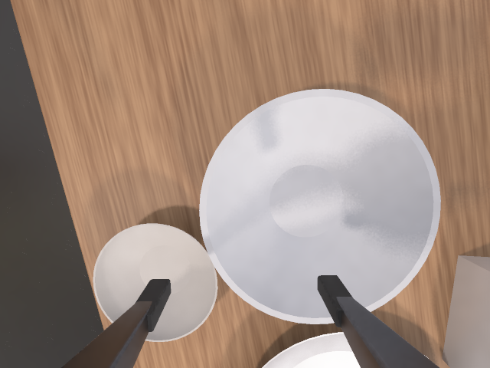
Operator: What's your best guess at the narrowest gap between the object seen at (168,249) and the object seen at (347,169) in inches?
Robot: 0.5
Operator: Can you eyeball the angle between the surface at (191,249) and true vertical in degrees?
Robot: 53
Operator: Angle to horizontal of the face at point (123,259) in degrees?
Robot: 38
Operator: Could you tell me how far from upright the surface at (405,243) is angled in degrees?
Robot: 46
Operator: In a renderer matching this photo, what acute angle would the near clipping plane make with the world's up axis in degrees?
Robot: 83
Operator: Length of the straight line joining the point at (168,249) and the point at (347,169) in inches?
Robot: 5.6
